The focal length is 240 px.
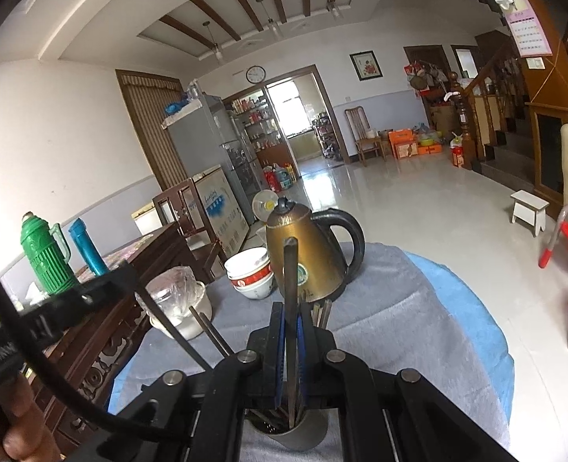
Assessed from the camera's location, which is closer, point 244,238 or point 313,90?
point 244,238

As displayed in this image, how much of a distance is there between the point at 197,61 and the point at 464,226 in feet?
14.44

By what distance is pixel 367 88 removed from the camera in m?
3.79

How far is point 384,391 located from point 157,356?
0.66 m

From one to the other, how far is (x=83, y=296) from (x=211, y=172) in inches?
96.40

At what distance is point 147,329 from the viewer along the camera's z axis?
674 millimetres

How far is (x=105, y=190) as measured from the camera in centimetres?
166.3

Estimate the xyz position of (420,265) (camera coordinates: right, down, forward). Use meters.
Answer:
(0.317, 0.077, 0.492)

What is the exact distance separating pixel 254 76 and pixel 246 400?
4908mm

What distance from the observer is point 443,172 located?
2.53 metres

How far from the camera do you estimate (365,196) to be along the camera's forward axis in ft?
8.88

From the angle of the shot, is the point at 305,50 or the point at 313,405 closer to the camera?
the point at 313,405

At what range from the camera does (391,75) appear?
141.72 inches

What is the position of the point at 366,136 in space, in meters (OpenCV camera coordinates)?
(1.504, -1.749, 4.025)

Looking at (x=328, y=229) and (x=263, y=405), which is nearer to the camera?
(x=263, y=405)

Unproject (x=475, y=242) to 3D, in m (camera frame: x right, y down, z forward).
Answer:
(1.305, 0.053, 1.274)

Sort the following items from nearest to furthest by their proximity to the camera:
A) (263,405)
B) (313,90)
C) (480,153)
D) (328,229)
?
(263,405) → (328,229) → (480,153) → (313,90)

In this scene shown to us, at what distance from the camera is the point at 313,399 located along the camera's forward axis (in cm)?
6.6

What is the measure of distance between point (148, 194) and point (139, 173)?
0.826 feet

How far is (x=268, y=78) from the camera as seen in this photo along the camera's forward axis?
391.5cm

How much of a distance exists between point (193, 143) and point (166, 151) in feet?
1.19

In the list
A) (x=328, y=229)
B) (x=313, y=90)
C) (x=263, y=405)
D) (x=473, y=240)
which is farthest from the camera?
(x=313, y=90)

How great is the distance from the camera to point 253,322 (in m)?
0.54
